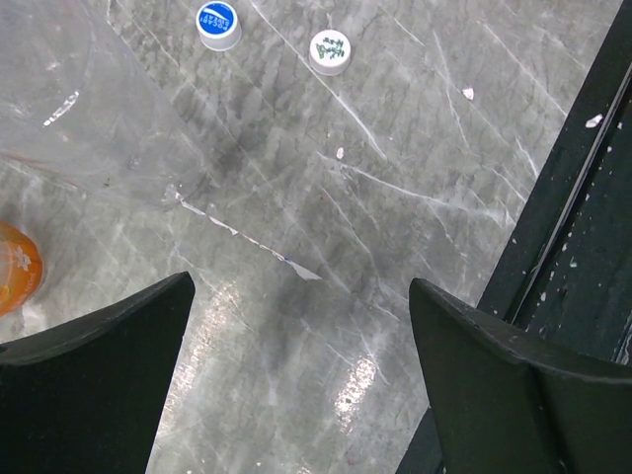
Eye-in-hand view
If the camera were pointing due south, would the blue-topped bottle cap at x=215, y=20 be west or east of the colourless plastic bottle at x=86, y=118?
Answer:
west
Working right-to-left across the frame, which of the colourless plastic bottle at x=86, y=118 and the blue-topped bottle cap at x=215, y=20 gets handled last, the colourless plastic bottle at x=86, y=118 or the blue-topped bottle cap at x=215, y=20?
Answer:
the colourless plastic bottle
Stretching a string straight from the camera to each, which of the colourless plastic bottle at x=86, y=118 or the blue-topped bottle cap at x=215, y=20 needs less string?
Answer:
the colourless plastic bottle
If a scanner read this picture from top to bottom, which of the colourless plastic bottle at x=86, y=118 or the blue-topped bottle cap at x=215, y=20 would get scanned first?
Answer:
the blue-topped bottle cap
If the photo were read like a map with north at the top, which of the blue-topped bottle cap at x=215, y=20 or the colourless plastic bottle at x=86, y=118 would be further north?
Answer:
the blue-topped bottle cap
